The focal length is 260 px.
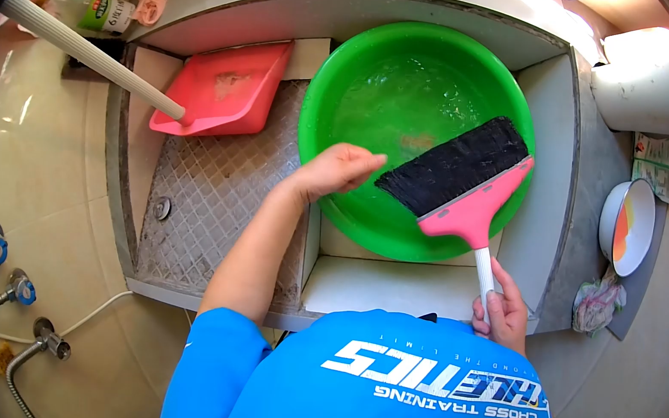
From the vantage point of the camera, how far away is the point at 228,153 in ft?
1.416

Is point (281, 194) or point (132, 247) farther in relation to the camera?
point (132, 247)

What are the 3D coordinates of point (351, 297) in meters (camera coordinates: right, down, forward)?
(0.027, 0.141, 0.405)

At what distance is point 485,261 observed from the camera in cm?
28.8

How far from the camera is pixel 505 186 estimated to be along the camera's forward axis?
0.284 meters

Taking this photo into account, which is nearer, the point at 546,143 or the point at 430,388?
the point at 430,388

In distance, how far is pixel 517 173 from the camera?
28.2 cm

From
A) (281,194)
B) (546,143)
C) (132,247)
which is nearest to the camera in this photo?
(281,194)

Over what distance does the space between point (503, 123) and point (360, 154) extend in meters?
0.214

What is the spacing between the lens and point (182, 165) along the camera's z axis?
437 mm

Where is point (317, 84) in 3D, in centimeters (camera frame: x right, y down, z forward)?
(-2.6, -18.2, 35.3)

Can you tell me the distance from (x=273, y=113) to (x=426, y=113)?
27.0 cm

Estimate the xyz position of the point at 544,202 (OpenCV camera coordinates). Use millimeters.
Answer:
(363, -18, 351)

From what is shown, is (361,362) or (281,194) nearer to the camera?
(361,362)

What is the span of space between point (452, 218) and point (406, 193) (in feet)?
0.212

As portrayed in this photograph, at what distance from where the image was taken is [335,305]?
38.0 centimetres

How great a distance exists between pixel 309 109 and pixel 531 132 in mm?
358

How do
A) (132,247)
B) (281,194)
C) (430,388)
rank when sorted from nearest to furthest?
(430,388), (281,194), (132,247)

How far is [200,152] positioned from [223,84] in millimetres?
141

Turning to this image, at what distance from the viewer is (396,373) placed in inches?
6.54

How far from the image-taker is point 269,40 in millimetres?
431

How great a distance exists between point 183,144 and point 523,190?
623mm

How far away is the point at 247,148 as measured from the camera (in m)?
0.432
